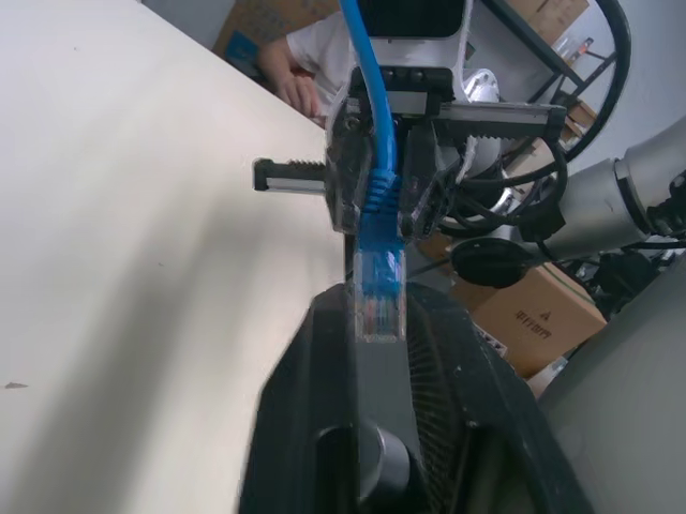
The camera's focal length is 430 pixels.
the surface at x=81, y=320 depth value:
8.0 inches
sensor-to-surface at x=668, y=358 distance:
9.4 inches
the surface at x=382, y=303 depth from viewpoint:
3.5 inches
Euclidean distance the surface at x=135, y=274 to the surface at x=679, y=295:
12.8 inches
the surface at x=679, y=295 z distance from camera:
10.1 inches
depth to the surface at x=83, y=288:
8.5 inches
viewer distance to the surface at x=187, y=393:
8.3 inches
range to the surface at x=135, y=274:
9.5 inches
